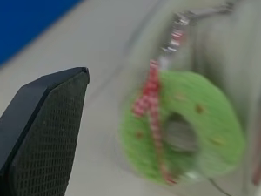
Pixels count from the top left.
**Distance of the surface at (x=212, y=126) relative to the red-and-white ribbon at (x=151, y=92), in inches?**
1.3

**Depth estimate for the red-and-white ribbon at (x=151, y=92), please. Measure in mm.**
163

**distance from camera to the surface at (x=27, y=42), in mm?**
396

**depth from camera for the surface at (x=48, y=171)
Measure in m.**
0.077

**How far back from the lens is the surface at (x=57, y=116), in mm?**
82

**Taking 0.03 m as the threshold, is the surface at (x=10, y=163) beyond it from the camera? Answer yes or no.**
yes

